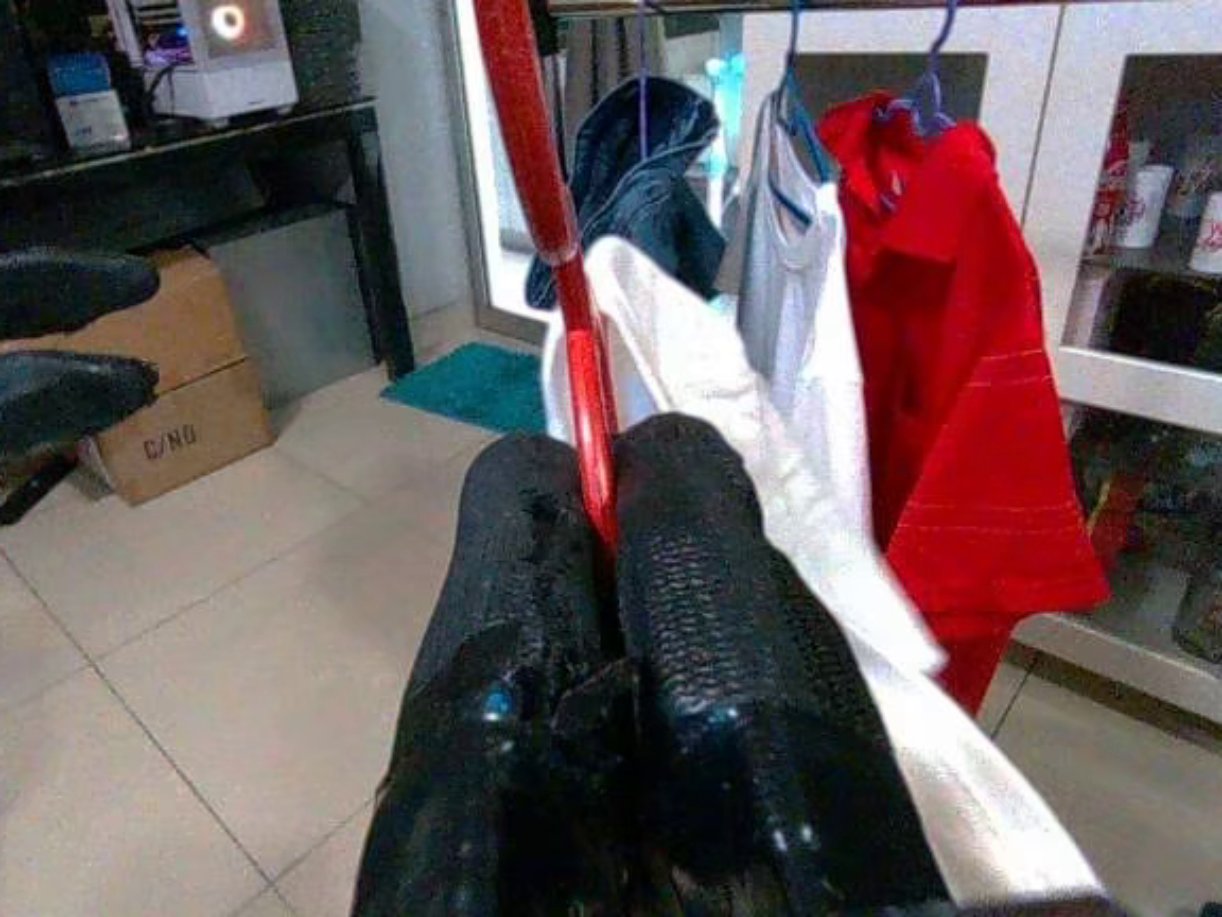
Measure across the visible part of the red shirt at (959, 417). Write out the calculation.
Actual size ≈ 33.7 cm
Edges: (893, 116), (1003, 616)
Size in the image = sqrt((1003 - 893)^2 + (616 - 116)^2) = 512 px
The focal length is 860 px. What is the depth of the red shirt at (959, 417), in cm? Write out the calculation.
Distance from the camera = focal length * actual size / size in the image = 860 * 33.7 / 512 = 56.6 cm
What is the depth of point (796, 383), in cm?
56.3
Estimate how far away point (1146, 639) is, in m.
1.006
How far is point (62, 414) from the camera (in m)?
0.203
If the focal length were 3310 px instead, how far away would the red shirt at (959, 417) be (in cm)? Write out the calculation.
Distance from the camera = focal length * actual size / size in the image = 3310 * 33.7 / 512 = 217.9 cm
